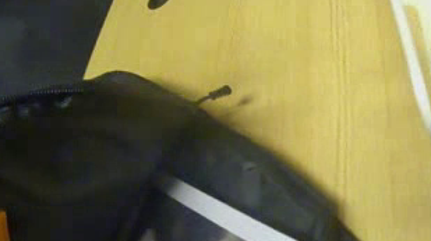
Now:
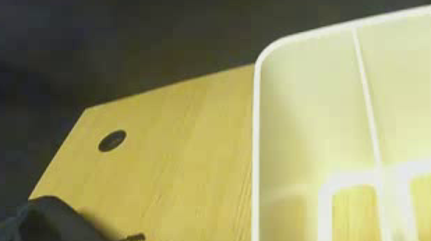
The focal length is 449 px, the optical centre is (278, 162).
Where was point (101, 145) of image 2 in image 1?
[150, 4]
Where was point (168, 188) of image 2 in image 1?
[238, 33]
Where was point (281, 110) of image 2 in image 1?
out of view
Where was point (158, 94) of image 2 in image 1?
out of view
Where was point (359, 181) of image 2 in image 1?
out of view
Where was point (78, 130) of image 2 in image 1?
out of view
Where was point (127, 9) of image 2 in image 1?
out of view
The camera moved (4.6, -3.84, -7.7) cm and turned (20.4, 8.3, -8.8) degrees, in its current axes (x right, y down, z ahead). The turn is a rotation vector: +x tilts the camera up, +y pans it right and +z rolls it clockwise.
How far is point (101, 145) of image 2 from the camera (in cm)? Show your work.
In image 1: (150, 4)
Lens distortion: too large to triangulate
Estimated depth ≈ 73.1 cm
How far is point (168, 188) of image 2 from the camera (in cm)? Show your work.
In image 1: (238, 33)
Lens distortion: too large to triangulate
Estimated depth ≈ 57.1 cm
